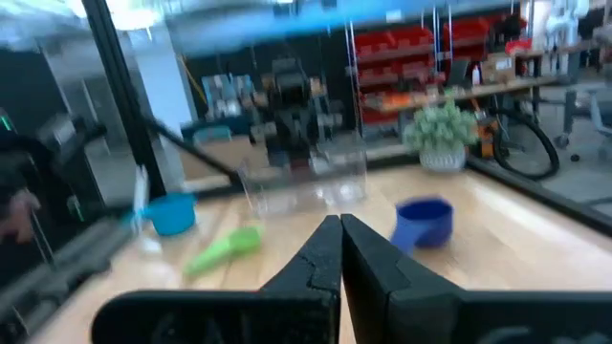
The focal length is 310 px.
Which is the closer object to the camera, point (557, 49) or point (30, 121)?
point (30, 121)

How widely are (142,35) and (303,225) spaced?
13.319ft

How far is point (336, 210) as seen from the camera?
57.4 centimetres

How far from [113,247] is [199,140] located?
6.764 ft

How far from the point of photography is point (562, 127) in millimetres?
2891

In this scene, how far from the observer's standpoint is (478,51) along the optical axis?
3.527 metres

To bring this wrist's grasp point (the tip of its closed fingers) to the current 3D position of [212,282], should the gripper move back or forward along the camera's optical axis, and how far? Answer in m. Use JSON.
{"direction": "forward", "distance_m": 0.314}

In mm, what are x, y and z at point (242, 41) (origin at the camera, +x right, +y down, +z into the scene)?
(-771, -1574, 3674)

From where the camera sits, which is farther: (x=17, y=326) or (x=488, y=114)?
(x=488, y=114)

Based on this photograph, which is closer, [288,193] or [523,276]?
[523,276]

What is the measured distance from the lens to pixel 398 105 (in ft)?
9.291

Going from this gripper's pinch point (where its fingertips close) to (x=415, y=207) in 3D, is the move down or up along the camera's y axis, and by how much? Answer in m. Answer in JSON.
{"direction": "down", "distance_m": 0.030}

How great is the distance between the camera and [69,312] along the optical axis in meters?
0.410

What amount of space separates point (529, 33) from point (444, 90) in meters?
1.150

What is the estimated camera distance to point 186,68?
368.5 cm

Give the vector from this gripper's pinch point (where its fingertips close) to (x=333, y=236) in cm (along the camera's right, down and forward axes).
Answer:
(-0.3, -0.1, -2.3)

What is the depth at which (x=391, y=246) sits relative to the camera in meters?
0.080

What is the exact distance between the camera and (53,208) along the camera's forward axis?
73.8 centimetres

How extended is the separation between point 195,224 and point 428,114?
1.707 feet

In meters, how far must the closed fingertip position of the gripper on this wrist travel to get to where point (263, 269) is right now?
0.351

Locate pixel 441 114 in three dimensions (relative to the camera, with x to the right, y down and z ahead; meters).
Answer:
(0.266, -0.121, 0.619)

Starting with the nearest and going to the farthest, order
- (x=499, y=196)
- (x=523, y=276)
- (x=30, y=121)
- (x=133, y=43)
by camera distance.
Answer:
(x=523, y=276)
(x=499, y=196)
(x=30, y=121)
(x=133, y=43)

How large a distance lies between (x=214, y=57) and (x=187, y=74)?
371 mm

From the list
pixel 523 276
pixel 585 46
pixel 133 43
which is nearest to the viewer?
pixel 523 276

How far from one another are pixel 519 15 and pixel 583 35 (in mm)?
969

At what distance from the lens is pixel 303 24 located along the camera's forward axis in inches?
142.16

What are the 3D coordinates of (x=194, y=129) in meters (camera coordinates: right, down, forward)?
(-0.941, -0.377, 2.594)
